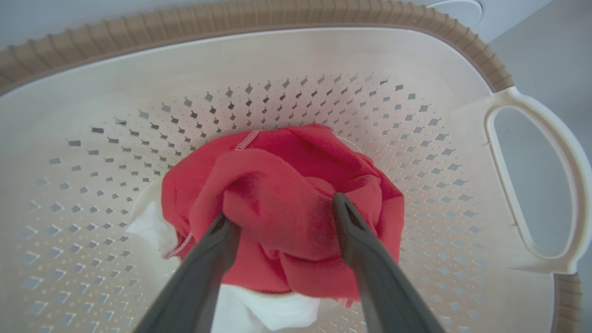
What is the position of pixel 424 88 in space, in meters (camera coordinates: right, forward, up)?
(0.079, 0.137, 0.056)

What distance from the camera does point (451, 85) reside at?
4.91 inches

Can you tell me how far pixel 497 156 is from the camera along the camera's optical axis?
120mm

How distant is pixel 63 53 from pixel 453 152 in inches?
8.44

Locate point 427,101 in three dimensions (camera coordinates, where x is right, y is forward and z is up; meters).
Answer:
(0.083, 0.140, 0.048)

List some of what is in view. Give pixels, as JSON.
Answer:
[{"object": "red clothes", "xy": [286, 203]}, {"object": "basket", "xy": [324, 60]}]

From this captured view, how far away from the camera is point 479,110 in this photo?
0.120 metres

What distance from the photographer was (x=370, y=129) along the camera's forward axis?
0.178 metres

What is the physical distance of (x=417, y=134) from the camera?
0.156 metres

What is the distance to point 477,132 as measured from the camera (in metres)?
0.125

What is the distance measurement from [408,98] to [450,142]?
0.039 meters

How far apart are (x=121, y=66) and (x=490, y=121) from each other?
195 mm

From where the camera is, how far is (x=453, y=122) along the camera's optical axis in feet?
0.440

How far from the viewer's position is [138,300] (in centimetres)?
19.5
